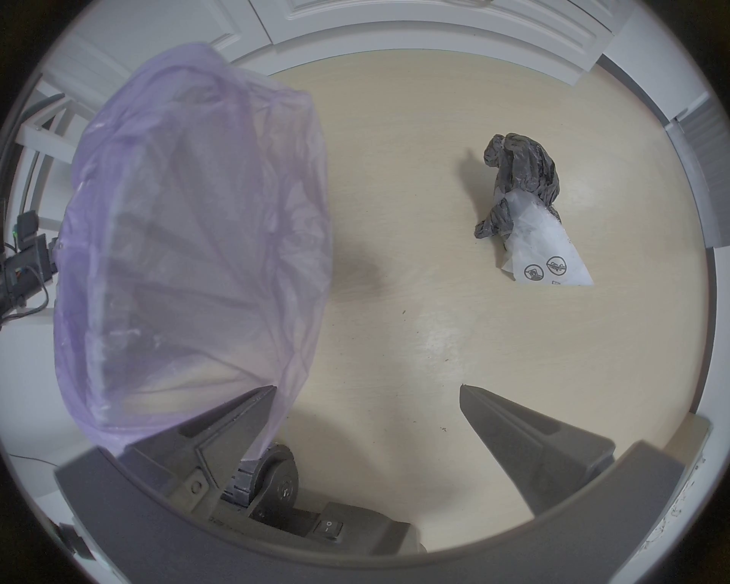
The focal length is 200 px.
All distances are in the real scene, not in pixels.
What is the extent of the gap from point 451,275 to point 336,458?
0.334m

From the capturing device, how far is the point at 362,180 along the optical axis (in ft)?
0.867

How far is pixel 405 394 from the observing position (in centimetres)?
25.1

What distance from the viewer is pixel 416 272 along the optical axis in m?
0.253

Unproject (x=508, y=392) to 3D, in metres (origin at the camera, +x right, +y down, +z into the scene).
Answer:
(0.213, 0.147, 0.232)

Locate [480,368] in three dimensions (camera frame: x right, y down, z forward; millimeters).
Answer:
(160, 105, 239)

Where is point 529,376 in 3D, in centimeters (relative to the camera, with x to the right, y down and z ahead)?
(24.8, 12.7, 22.8)

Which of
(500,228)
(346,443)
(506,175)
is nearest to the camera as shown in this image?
(506,175)

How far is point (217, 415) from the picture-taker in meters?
0.052

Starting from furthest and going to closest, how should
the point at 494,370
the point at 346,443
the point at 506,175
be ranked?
the point at 346,443 → the point at 494,370 → the point at 506,175

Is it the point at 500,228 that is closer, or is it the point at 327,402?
the point at 500,228

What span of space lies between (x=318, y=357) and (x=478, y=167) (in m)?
0.369

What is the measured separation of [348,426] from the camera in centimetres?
25.9

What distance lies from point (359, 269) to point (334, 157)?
184mm

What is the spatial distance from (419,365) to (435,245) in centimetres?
16.1

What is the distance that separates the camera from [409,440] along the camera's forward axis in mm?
248

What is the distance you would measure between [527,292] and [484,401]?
24.9cm

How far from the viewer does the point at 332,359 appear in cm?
26.3

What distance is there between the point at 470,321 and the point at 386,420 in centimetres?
18.3

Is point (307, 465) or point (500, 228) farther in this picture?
point (307, 465)

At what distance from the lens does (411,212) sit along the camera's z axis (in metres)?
0.255

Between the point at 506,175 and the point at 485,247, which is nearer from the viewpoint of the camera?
the point at 506,175

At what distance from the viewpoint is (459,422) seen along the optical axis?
0.240 metres
